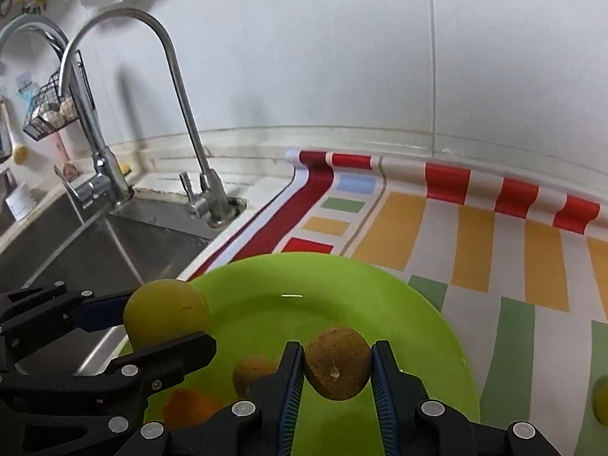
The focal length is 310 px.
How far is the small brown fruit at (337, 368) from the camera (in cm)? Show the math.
Real size ≈ 2.9 cm
Endpoints: (337, 326), (337, 401)
Size in the image = 401 - 326 = 75 px
Depth = focal length · real size / size in the image = 310 · 2.9 / 75 = 12.0 cm
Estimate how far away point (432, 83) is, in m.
0.237
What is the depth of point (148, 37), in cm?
29.7
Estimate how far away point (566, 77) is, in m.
0.171
